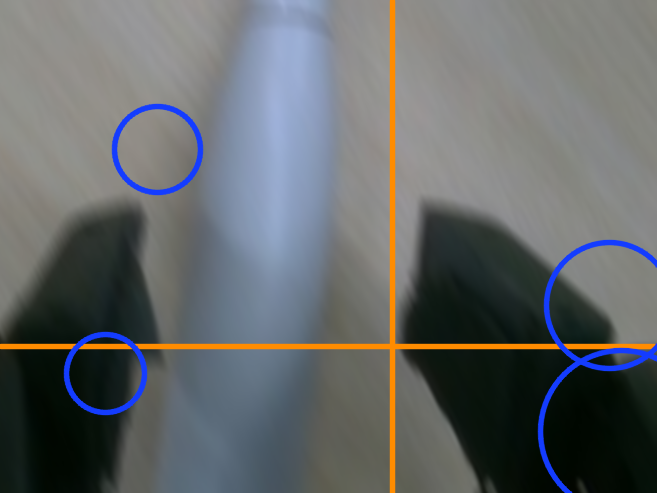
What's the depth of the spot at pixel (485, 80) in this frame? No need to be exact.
~14 cm

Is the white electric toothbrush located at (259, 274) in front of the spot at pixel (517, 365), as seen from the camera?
no

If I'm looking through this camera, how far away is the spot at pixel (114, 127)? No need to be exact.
~13 cm

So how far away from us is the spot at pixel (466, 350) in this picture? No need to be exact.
~9 cm

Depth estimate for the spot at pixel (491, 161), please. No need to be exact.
~14 cm

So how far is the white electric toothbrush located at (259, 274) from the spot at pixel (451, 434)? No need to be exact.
~5 cm

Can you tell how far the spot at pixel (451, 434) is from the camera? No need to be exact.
~14 cm

